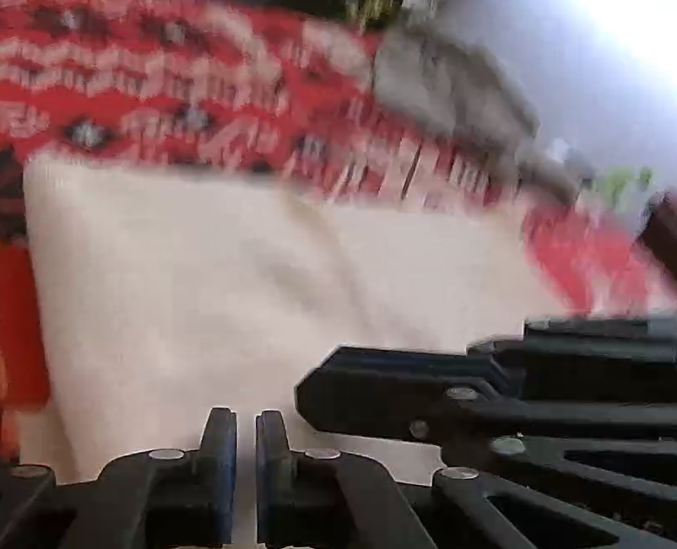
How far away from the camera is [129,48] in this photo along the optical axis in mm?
383

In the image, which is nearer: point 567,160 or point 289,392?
point 289,392

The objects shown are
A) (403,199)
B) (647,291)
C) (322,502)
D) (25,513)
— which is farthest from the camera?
(647,291)

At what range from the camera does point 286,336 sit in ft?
0.69

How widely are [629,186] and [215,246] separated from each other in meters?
1.16

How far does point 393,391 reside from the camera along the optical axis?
0.546 ft

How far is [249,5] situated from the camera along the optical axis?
1.67m

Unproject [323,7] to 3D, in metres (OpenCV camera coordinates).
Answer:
(-0.024, -0.713, 1.576)

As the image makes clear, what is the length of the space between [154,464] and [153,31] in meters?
0.40

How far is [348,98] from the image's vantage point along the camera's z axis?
0.48 m

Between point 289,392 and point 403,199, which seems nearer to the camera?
point 289,392

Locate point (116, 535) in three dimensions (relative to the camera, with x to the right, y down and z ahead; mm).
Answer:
(-27, 33, 70)

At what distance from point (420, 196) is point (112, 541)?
35.5cm

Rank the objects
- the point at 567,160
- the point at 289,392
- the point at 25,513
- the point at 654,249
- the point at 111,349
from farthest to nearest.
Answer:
the point at 567,160
the point at 654,249
the point at 289,392
the point at 111,349
the point at 25,513

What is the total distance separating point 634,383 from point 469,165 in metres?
0.35

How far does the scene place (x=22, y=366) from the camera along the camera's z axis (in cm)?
18.2

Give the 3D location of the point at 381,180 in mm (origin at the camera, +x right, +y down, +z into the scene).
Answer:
(28, -60, 397)

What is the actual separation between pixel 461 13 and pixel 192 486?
159.8 centimetres

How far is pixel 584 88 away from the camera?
4.197 feet

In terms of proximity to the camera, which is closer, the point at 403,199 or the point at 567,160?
the point at 403,199

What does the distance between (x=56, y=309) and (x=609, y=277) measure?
414 millimetres

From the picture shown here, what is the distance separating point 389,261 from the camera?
296 mm

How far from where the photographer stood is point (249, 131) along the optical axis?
36.8cm
